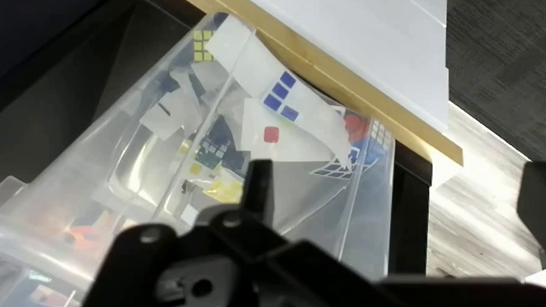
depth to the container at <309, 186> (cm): 39.7
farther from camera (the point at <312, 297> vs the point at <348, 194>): point at <348, 194>
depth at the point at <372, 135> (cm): 44.9
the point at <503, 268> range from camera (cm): 200.7
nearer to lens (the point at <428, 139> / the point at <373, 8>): point at <428, 139>
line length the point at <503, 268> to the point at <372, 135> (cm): 189.5
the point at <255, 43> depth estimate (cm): 44.0
